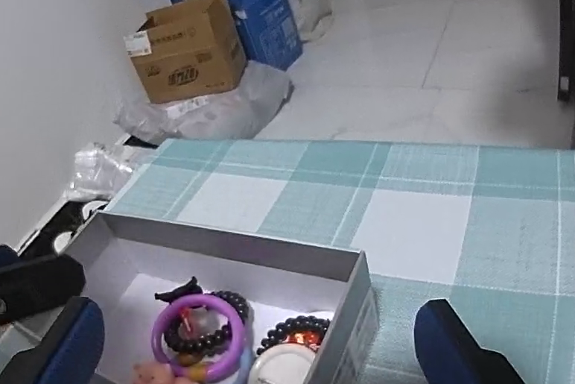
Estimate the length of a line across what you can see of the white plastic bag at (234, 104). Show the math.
True size ≈ 45.5 cm
Edges: (136, 137), (291, 86)
Apparent size = sqrt((291 - 136)^2 + (137 - 86)^2) = 163 px
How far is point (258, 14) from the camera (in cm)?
130.1
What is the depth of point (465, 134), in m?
0.982
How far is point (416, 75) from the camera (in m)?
1.236
